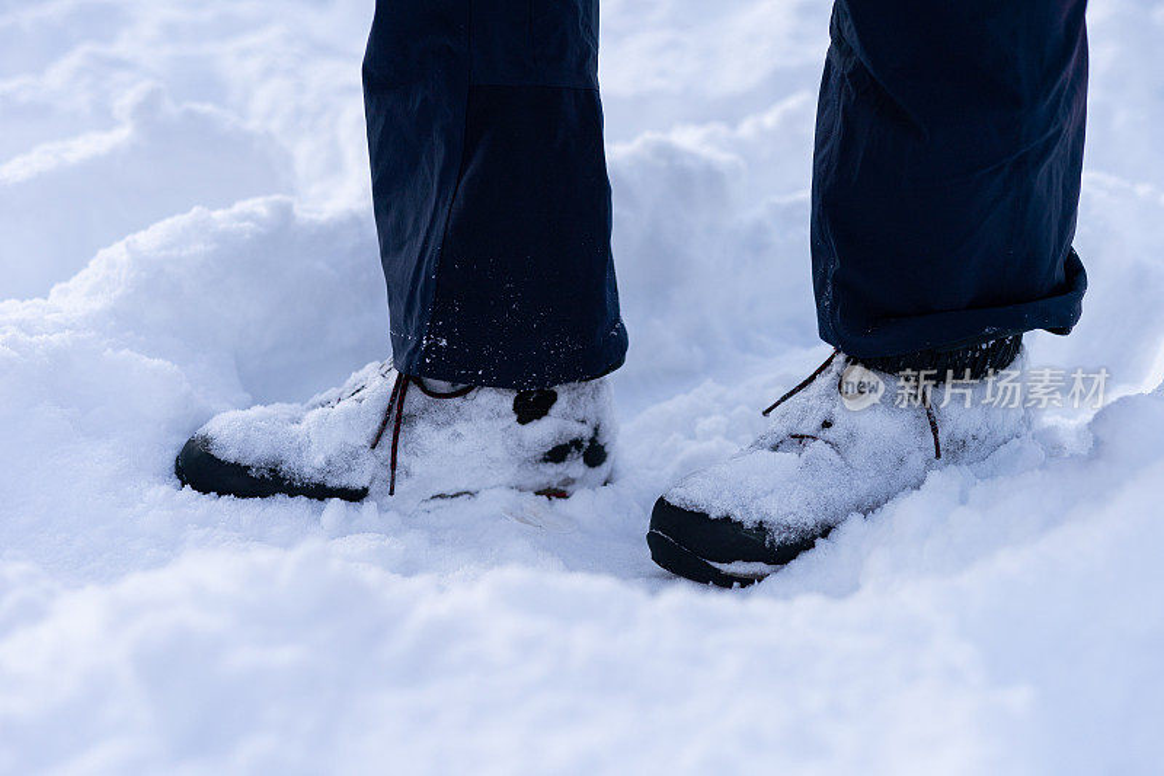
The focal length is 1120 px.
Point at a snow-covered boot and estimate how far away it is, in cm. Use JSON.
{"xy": [406, 441], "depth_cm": 74.9}
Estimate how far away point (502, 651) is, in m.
0.561
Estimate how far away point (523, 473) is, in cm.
76.4
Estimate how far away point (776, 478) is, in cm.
68.5
